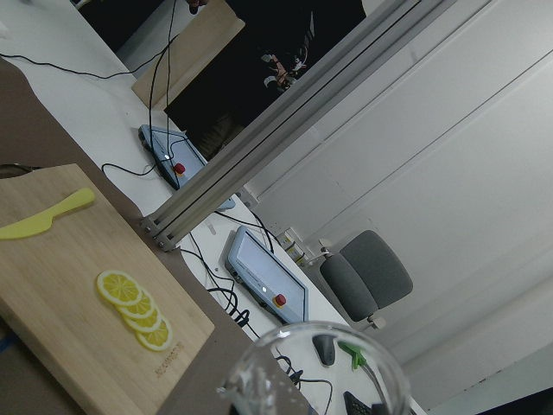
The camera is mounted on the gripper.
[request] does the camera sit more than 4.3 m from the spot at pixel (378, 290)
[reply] No
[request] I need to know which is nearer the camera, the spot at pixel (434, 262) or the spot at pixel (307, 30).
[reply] spot at pixel (307, 30)
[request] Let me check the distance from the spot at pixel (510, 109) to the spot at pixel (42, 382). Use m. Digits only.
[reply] 2.52
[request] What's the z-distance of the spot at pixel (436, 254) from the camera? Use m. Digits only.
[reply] 2.53
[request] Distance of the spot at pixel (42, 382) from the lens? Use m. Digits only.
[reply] 0.38
